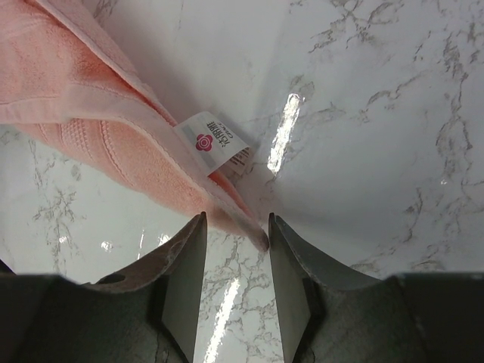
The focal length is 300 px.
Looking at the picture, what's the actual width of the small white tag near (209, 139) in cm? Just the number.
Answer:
2.3
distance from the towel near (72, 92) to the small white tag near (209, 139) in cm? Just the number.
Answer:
8.1
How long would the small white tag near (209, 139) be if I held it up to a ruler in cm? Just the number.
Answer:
3.7
